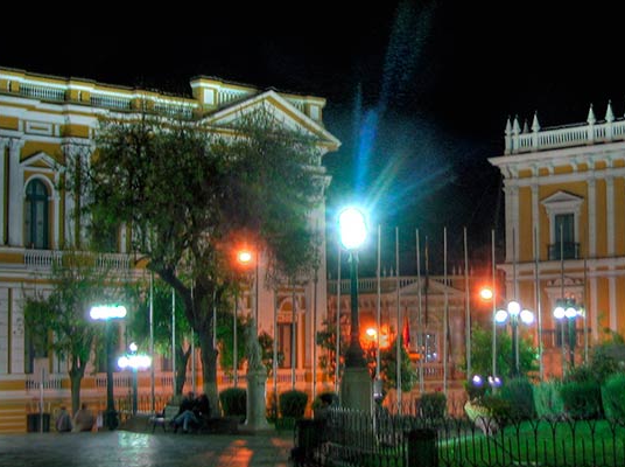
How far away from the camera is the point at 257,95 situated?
55.7m

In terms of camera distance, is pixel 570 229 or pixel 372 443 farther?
pixel 570 229

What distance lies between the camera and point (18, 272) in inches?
1995

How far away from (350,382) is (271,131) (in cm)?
1712

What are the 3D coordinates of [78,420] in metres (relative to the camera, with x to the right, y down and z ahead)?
(-6.35, 5.09, 38.90)

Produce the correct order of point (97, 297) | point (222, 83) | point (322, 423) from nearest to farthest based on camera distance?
point (322, 423), point (97, 297), point (222, 83)

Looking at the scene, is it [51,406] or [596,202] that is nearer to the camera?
[51,406]

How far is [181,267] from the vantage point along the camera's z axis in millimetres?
38913

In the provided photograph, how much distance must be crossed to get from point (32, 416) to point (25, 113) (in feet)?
36.0

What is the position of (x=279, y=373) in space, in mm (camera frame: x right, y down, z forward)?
(-1377, 5802, 59245)

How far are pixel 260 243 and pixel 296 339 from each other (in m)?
22.8

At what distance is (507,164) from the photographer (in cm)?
6283

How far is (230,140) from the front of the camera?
46.5m

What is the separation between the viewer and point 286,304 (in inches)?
2383

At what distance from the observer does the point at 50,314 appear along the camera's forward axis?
155 feet

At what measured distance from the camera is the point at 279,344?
2330 inches

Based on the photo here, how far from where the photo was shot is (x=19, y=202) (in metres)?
51.6

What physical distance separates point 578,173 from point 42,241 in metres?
23.1

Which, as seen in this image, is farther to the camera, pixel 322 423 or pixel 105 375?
pixel 105 375

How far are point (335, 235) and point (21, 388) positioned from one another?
1988cm

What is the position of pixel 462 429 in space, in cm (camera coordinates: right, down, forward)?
(183, 239, 1730)

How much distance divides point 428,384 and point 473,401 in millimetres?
31465

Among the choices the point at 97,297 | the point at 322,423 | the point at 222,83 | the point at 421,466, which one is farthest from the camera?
the point at 222,83
